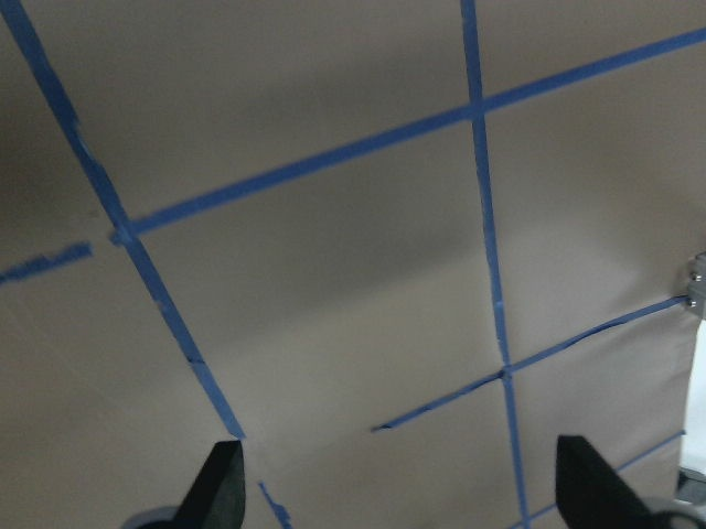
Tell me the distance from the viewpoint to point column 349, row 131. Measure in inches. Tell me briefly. Around 13.0 inches.
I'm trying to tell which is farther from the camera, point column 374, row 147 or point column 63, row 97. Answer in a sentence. Point column 374, row 147 is the more distant one.
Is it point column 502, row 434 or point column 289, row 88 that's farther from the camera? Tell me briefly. Point column 502, row 434.
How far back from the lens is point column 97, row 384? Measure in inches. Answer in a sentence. It's 13.3 inches away.
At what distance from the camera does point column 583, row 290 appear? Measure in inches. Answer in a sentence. The depth is 17.2 inches.
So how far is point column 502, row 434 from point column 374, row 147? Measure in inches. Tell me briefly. roughly 11.4 inches
